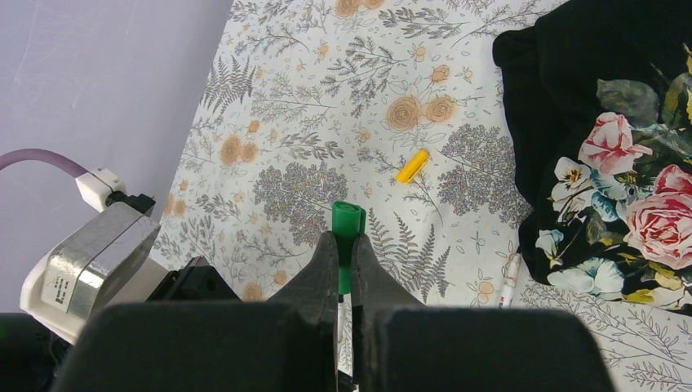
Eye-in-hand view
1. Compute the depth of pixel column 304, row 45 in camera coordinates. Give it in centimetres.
48.3cm
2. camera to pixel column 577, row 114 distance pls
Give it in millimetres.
259mm
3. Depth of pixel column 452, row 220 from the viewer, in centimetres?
34.5cm
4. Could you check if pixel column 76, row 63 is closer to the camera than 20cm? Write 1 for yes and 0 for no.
0
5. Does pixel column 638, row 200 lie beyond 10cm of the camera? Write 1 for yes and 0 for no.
1
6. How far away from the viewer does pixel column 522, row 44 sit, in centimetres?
29.0cm
